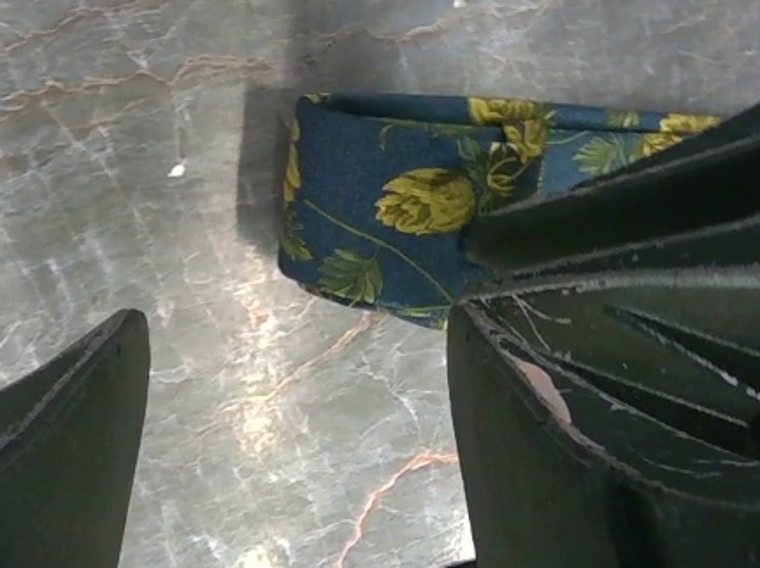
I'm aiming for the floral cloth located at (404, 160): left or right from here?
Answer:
Right
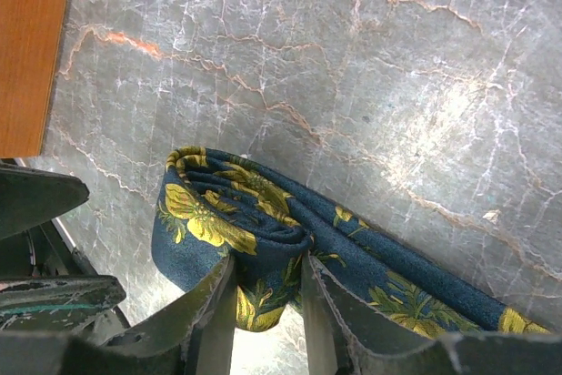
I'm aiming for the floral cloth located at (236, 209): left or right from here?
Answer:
Left
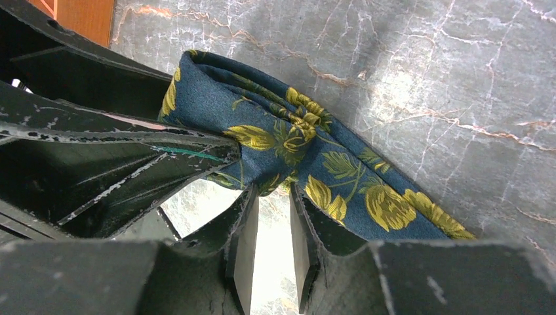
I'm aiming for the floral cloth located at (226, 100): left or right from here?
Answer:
Left
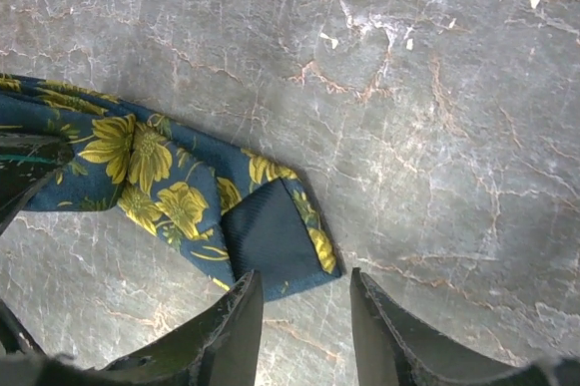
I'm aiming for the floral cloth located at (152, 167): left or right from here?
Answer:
Left
